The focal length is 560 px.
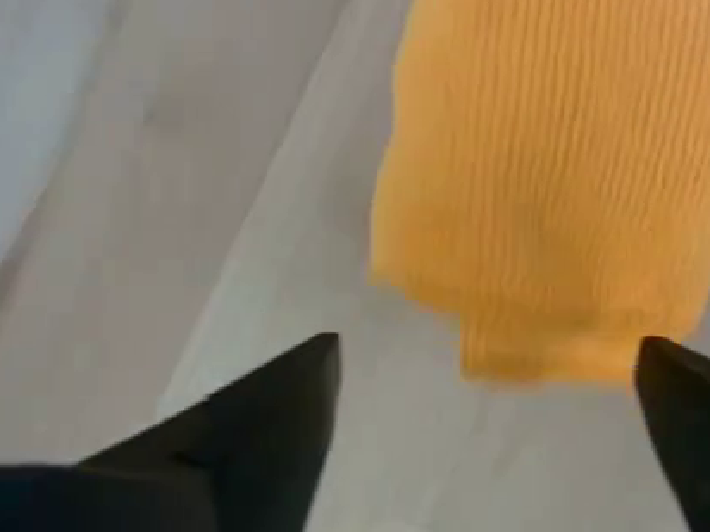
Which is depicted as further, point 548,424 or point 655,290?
point 548,424

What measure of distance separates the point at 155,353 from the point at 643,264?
116mm

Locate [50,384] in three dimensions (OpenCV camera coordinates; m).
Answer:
(-0.075, 0.030, 0.151)

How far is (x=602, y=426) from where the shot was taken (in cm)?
13.6

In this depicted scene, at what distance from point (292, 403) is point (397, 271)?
0.132 ft

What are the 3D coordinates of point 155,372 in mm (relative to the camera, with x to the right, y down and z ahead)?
(-49, 27, 148)

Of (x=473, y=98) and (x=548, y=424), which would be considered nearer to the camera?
(x=473, y=98)

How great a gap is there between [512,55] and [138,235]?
9.6cm

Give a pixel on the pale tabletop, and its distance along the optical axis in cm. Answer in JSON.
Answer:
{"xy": [90, 162], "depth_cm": 13.9}

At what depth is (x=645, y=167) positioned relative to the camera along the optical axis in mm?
96

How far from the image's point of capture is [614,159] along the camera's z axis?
0.096 m

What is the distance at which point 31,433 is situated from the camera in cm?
15.5

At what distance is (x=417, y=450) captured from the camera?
0.144 metres

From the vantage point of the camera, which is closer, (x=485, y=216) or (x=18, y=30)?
(x=485, y=216)

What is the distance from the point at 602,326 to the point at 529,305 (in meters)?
0.016

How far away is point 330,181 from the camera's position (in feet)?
0.438

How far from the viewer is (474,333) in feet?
0.367

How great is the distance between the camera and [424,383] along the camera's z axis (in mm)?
140
